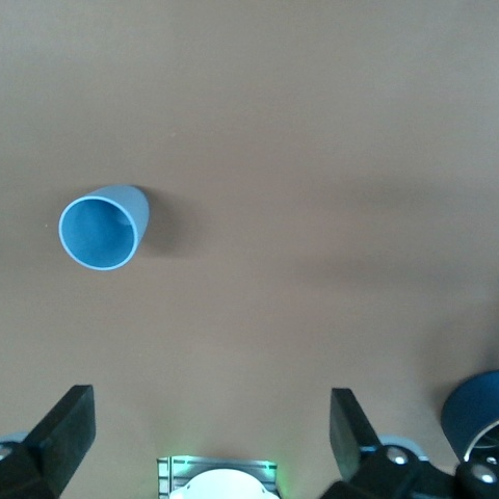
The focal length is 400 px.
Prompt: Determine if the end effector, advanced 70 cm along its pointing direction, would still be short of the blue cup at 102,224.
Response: No

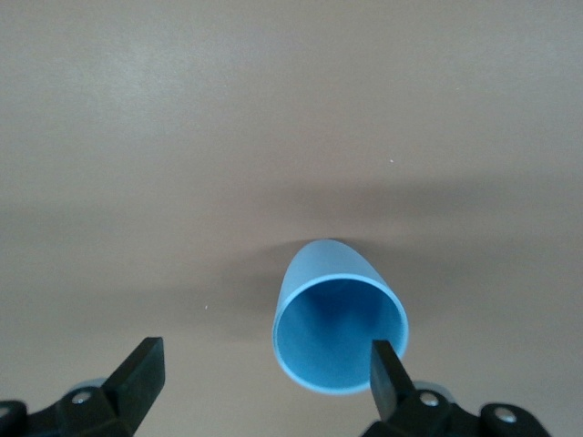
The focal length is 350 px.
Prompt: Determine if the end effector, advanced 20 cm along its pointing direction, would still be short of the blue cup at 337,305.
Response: No

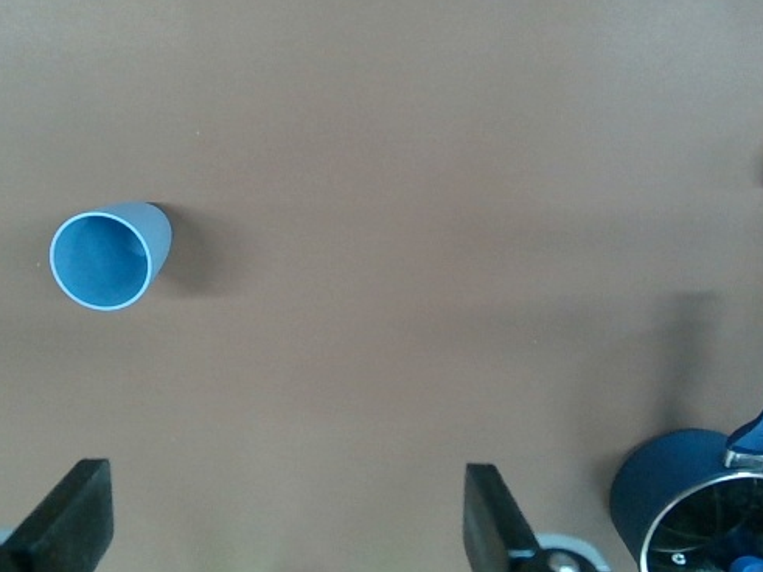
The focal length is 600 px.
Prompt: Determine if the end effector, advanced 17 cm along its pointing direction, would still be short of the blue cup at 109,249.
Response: Yes

